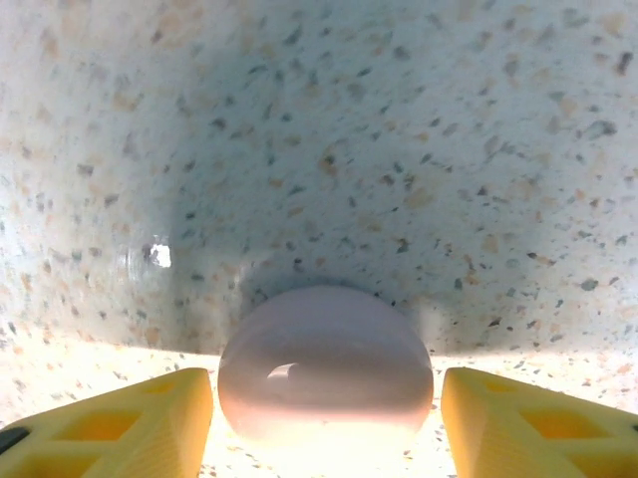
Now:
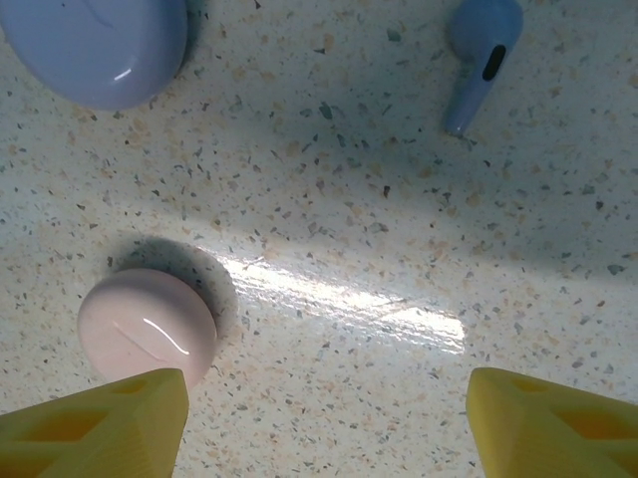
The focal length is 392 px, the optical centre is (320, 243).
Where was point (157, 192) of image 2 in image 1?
[220, 123]
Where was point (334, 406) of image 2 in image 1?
hidden
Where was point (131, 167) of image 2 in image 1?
[169, 84]
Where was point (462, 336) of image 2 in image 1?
out of view
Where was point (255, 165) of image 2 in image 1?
[399, 48]
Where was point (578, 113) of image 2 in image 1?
out of view
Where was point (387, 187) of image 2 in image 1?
[627, 55]
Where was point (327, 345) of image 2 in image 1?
[497, 321]
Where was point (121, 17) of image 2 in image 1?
out of view
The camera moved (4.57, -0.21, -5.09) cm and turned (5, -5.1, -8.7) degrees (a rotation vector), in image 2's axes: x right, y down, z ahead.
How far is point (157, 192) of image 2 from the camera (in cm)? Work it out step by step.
In image 1: (220, 123)
Lens distortion: small
Without the rotation = (220, 123) rotated by (-5, 5.1, 8.7) degrees = (274, 151)
Shift in x = 274 - 157 = 117 px
Pixels from centre = 274 - 320 = -46 px
Depth = (focal length × move right - pixels from centre × move ahead) / shift = (392 × 4.57 - (-46) × (-5.09)) / 117 = (1791.44 - 234.14) / 117 = 1557.3 / 117 = 13.3 cm
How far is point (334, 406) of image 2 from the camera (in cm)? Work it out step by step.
In image 1: hidden, so can't triangulate
Estimated depth ≈ 15.0 cm
